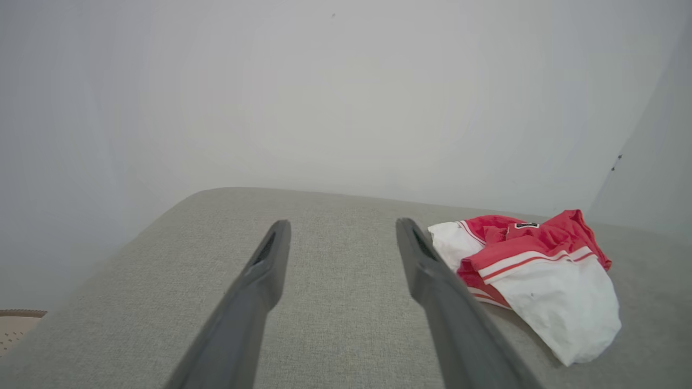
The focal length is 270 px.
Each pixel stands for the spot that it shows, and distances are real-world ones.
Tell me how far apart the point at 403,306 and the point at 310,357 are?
0.354ft

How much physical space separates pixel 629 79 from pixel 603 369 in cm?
73.1

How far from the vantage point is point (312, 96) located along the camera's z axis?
600 millimetres

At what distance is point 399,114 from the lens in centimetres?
62.2

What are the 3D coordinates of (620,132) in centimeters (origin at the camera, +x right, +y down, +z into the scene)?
(72.3, -15.0, 65.7)

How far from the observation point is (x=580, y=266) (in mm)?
275

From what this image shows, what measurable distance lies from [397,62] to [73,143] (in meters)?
0.784

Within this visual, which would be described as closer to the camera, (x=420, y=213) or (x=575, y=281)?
(x=575, y=281)

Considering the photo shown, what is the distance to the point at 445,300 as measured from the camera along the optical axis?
67 mm

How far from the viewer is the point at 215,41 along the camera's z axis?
1.800 ft

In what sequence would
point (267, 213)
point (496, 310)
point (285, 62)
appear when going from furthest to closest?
point (285, 62) → point (267, 213) → point (496, 310)

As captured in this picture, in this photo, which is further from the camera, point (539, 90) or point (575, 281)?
point (539, 90)

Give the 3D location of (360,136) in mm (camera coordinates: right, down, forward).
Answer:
(36, -127, 640)

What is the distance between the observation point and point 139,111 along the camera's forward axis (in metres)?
0.609

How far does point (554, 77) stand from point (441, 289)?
0.762 meters

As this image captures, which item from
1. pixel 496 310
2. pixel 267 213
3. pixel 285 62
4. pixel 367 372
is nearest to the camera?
pixel 367 372

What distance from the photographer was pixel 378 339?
0.251m

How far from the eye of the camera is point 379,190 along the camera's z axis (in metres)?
0.698

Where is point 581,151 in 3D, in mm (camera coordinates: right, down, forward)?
(625, -101, 676)

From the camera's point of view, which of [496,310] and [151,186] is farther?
[151,186]

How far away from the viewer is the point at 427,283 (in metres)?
0.073

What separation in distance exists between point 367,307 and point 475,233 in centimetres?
20.9

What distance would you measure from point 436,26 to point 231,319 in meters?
0.656
